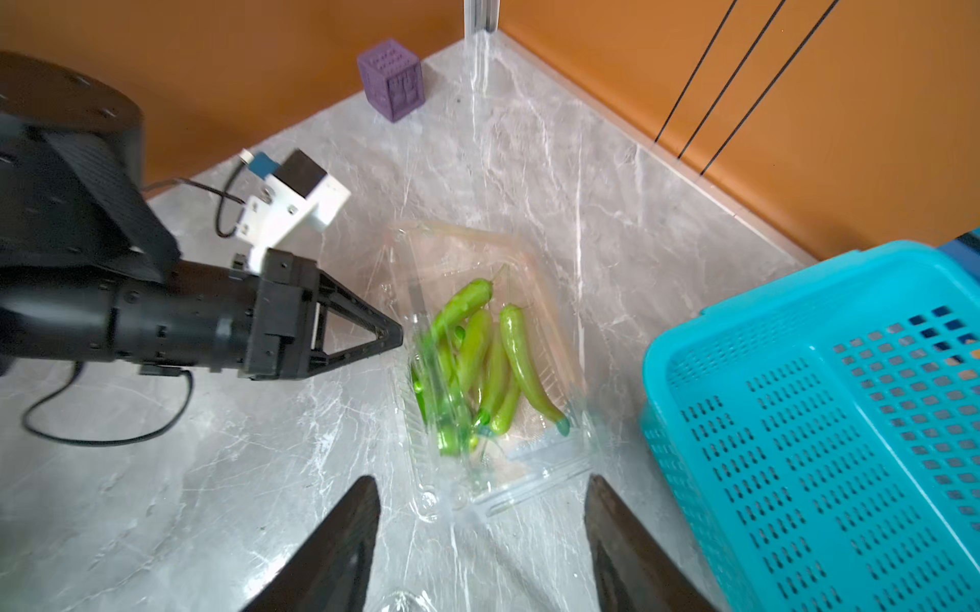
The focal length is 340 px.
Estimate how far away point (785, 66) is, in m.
0.33
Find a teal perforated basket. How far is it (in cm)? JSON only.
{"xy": [795, 424], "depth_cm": 29.8}
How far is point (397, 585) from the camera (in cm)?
24.8
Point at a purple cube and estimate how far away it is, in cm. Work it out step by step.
Pixel: (395, 79)
Opposite edges: (365, 94), (421, 64)
Span in pixels = √((421 - 365)² + (94 - 64)²) = 64 px
Actual span ≈ 7.9 cm
Distance = focal length · actual span / span in pixels = 340 · 7.9 / 64 = 42.0 cm
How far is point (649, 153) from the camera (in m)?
0.43
